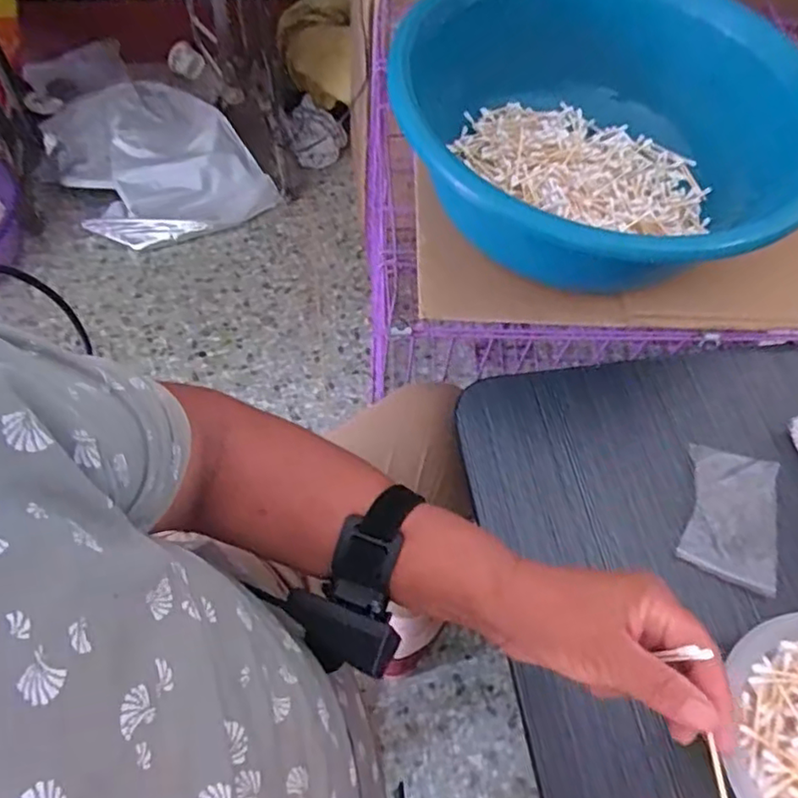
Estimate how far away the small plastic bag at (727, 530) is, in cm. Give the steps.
Edge pixels: (691, 444), (774, 596)
Physical size ≈ 14.9 cm
Apparent size = sqrt((774 - 691)^2 + (596 - 444)^2) = 173 px
Focal length ≈ 640 px
Depth = focal length * physical size / apparent size = 640 * 14.9 / 173 = 55.1 cm
